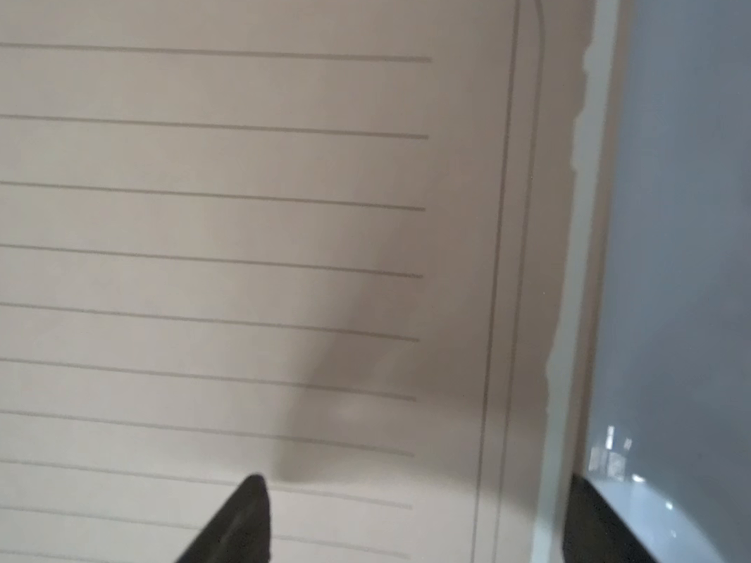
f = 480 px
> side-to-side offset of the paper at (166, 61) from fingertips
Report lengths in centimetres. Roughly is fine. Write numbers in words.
Four centimetres to the left
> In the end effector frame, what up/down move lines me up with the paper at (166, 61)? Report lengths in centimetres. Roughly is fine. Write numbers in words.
Seven centimetres up
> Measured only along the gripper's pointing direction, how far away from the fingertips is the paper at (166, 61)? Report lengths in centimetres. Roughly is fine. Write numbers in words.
Two centimetres
